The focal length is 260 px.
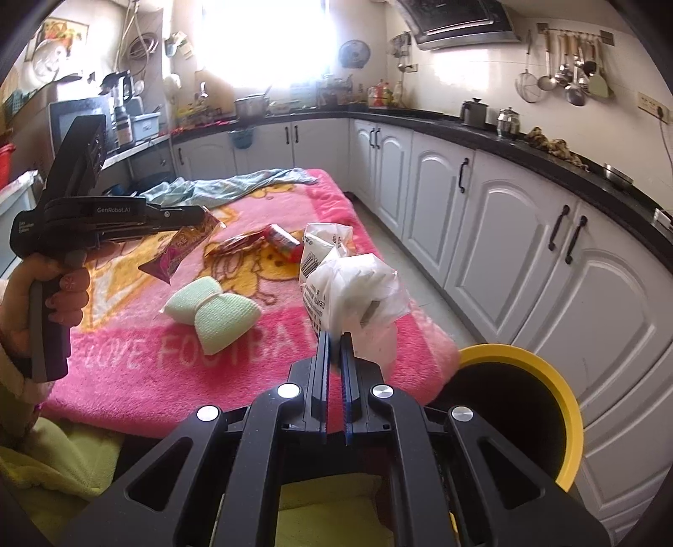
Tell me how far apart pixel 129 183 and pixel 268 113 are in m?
1.157

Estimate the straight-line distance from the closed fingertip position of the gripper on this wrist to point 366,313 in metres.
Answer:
0.024

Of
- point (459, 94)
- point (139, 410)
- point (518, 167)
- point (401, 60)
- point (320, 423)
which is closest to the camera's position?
point (320, 423)

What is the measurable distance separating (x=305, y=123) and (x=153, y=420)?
1.835 metres

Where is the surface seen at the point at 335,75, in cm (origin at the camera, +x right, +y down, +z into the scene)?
(0.4, -178.0, 178.1)

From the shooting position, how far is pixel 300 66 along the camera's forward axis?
167.0cm

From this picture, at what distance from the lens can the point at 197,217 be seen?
0.681 ft

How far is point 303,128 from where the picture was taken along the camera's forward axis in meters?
1.582

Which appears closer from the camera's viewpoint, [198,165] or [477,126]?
[477,126]

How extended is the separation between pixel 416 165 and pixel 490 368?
0.967 m

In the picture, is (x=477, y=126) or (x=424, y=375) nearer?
(x=424, y=375)

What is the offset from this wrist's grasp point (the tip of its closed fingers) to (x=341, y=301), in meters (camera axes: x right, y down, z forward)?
(0.003, -0.024, 0.004)

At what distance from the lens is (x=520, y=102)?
803 millimetres

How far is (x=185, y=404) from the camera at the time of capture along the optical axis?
0.688ft

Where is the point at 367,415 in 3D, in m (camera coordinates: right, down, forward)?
(0.010, 0.044, 0.073)

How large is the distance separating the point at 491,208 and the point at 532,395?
23.38 inches

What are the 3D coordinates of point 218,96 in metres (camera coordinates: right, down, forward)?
(-0.971, -1.505, 1.599)

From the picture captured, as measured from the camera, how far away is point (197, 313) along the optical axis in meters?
0.268

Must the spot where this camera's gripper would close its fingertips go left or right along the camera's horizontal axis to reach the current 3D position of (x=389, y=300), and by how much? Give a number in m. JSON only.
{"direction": "right", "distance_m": 0.029}

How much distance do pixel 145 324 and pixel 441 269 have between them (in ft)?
3.419

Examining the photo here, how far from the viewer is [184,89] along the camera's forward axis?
145.3 centimetres

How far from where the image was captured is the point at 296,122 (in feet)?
5.066

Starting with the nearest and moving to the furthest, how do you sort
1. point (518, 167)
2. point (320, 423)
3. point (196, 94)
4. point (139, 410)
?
point (320, 423), point (139, 410), point (518, 167), point (196, 94)

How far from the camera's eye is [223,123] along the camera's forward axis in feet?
4.609

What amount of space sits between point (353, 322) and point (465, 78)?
1.742 metres

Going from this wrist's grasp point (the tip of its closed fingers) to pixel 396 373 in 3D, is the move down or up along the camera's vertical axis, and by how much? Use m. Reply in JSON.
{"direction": "down", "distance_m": 0.062}

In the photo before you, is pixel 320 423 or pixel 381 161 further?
pixel 381 161
